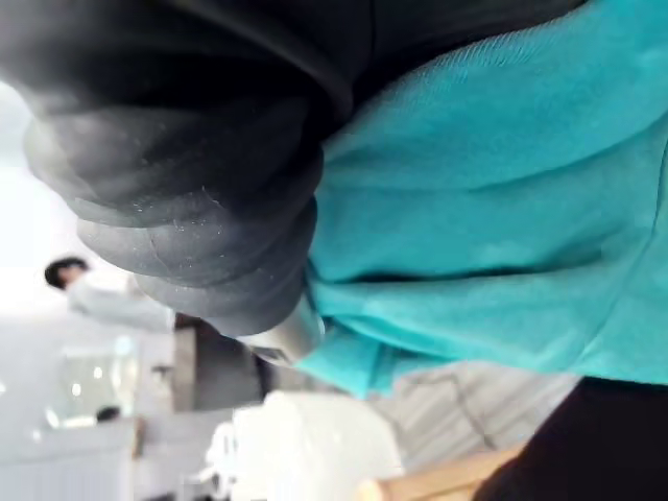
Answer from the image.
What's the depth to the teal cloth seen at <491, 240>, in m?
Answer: 0.104 m.
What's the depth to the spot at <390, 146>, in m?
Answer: 0.078 m.
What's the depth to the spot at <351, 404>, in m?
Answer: 1.149 m.
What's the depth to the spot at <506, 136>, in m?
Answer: 0.081 m.
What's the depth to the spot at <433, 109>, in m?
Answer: 0.069 m.
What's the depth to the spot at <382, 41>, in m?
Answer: 0.072 m.
